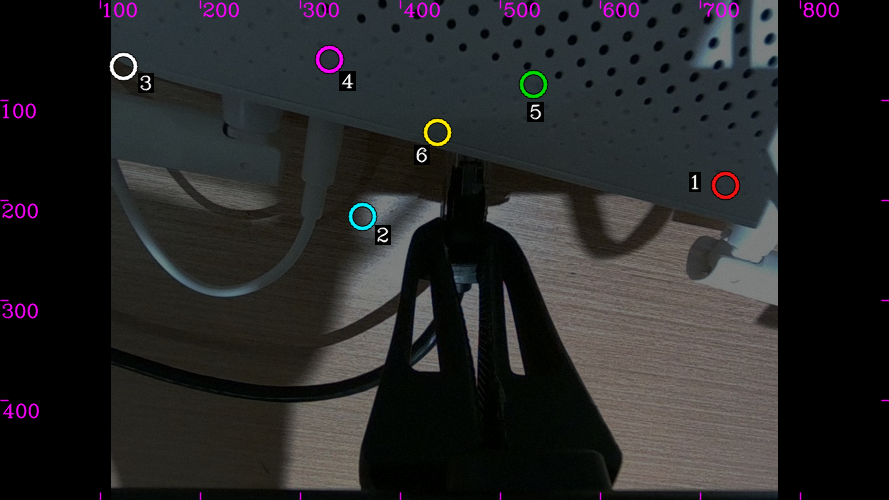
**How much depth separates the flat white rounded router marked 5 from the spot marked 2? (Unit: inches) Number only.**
2.1

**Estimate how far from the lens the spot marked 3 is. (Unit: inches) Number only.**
4.5

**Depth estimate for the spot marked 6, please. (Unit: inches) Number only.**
3.6

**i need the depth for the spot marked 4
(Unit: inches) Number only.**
3.2

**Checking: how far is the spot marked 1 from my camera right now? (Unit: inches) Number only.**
3.9

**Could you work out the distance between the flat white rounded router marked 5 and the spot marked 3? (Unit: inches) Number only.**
4.2

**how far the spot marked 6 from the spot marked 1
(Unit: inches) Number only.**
2.5

